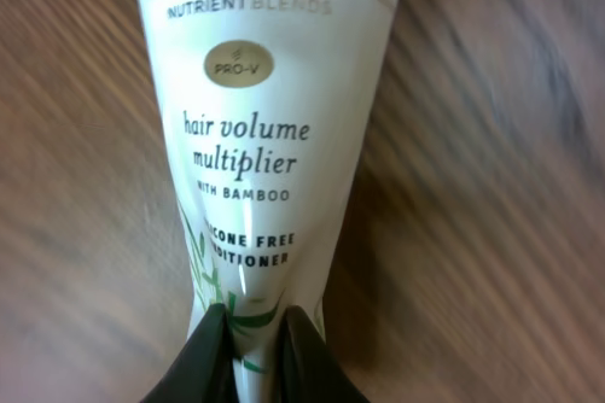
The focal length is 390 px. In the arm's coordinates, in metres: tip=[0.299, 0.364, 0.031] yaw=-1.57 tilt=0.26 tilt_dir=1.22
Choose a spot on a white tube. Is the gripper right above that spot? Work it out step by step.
White tube: at (268, 35)
Going straight down, the gripper lands at: (284, 251)
Offset right in the picture ≈ 0.002 m
Offset up in the picture ≈ 0.066 m
Picture right, in the arm's axes = (cos(yaw), sin(yaw)) = (cos(-1.57), sin(-1.57)) = (0.001, -1.000)
Picture up, in the arm's axes = (-sin(yaw), cos(yaw)) = (1.000, 0.001)
Move = offset right × picture right + offset up × picture up = 0.002 × (0.001, -1.000) + 0.066 × (1.000, 0.001) = (0.066, -0.002) m
Goal = tip + move = (0.299, 0.364) + (0.066, -0.002) = (0.365, 0.362) m
Length of the move = √(0.066² + (-0.002)²) = 0.066 m
Lined up (within 0.02 m)? 0.066 ≥ 0.02, so no
